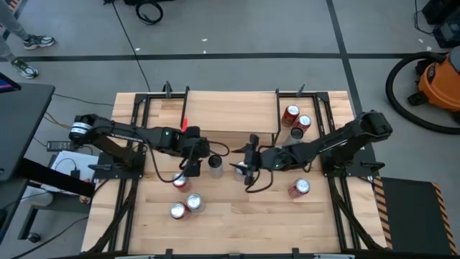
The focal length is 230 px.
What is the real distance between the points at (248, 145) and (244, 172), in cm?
9.5
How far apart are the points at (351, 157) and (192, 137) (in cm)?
61.9
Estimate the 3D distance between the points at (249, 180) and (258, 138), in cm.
15.6
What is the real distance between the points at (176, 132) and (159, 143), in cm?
7.3
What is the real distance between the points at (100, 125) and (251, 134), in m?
0.475
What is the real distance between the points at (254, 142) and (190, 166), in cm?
24.4
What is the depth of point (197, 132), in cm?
85.7
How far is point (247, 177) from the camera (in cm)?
78.4
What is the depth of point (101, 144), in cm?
76.4
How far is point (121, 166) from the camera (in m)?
0.902
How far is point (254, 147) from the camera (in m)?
0.828
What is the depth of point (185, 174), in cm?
83.3
